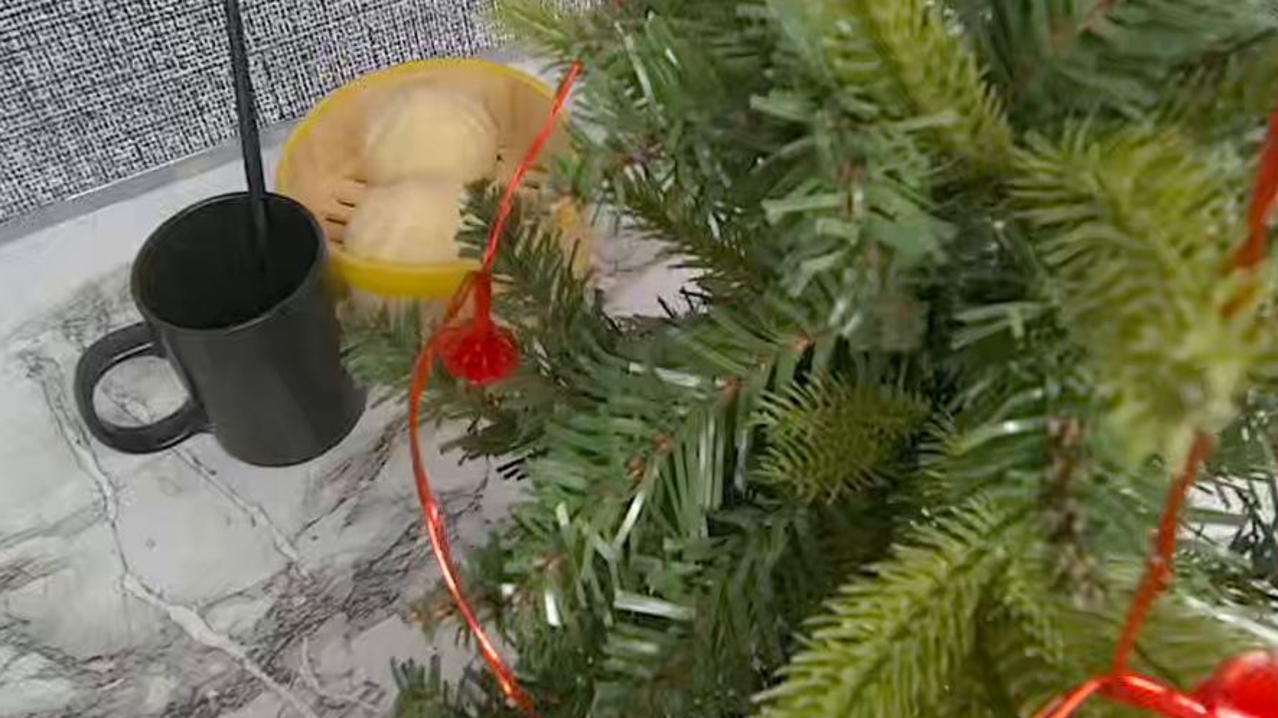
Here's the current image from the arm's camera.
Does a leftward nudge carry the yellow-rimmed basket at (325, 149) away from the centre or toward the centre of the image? Away from the centre.
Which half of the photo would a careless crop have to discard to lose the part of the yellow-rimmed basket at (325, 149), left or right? Left.
